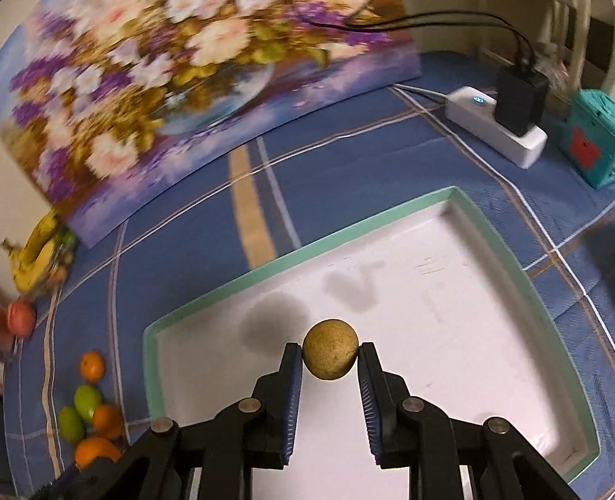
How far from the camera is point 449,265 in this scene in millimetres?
197

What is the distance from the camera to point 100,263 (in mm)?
349

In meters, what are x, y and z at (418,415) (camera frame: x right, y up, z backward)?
(0.031, -0.046, -0.067)

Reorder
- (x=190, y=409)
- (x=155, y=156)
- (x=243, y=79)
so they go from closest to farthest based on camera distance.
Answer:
1. (x=190, y=409)
2. (x=243, y=79)
3. (x=155, y=156)

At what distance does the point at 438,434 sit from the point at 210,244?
0.860 ft

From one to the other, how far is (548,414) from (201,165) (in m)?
0.456

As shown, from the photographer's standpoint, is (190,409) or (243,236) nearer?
(190,409)

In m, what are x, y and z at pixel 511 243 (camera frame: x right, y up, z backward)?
(0.164, 0.009, -0.189)

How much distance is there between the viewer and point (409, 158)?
10.29 inches

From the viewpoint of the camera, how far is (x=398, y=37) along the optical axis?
11.60 inches

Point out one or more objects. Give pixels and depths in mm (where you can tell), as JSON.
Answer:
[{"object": "teal box", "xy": [601, 139]}, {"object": "white power strip", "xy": [491, 120], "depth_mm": 228}, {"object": "small round tan fruit", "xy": [330, 349], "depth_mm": 112}]

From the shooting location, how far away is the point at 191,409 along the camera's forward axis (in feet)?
0.656

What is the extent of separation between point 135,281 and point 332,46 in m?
0.372

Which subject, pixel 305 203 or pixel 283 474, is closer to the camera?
pixel 283 474

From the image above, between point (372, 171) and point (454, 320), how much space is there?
0.515 ft

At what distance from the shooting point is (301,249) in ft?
0.689

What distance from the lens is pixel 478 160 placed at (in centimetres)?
23.8

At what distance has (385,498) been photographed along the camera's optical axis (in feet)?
0.418
